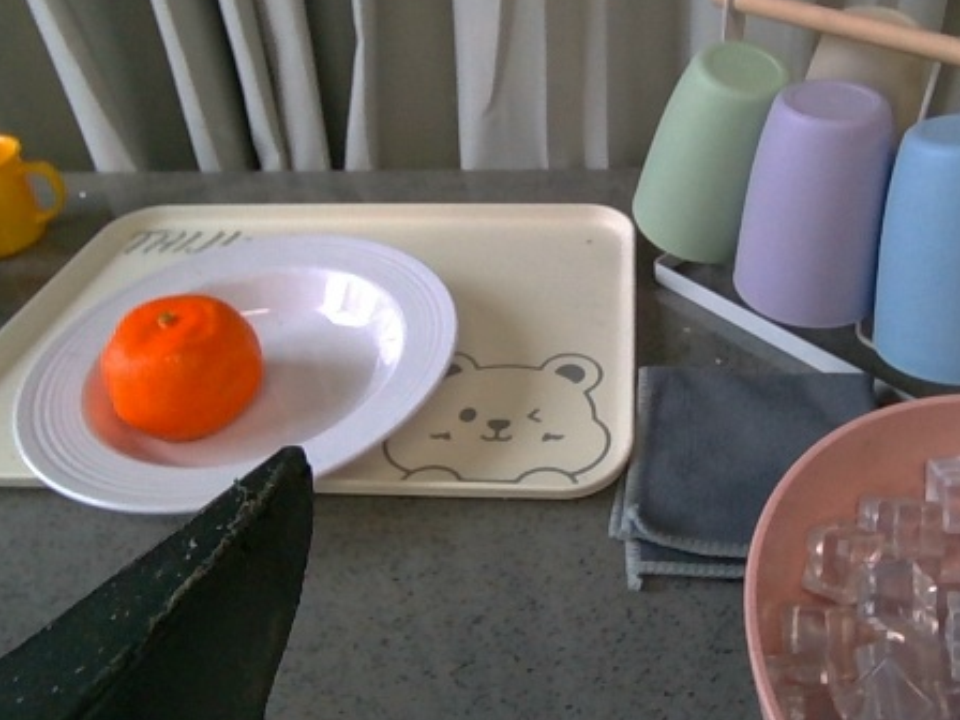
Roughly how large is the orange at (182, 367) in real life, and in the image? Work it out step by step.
Physical size ≈ 7.2 cm
Edges: (155, 298), (209, 433)
Size in the image = √((209 − 155)² + (433 − 298)²) = 145 px
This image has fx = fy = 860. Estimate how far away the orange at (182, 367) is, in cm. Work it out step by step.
Depth = focal length × physical size ÷ size in the image = 860 × 7.2 ÷ 145 = 42.7 cm
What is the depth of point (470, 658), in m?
0.329
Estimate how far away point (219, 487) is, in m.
0.364
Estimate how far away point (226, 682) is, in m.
0.080
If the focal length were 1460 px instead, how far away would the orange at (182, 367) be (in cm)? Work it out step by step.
Depth = focal length × physical size ÷ size in the image = 1460 × 7.2 ÷ 145 = 72.5 cm
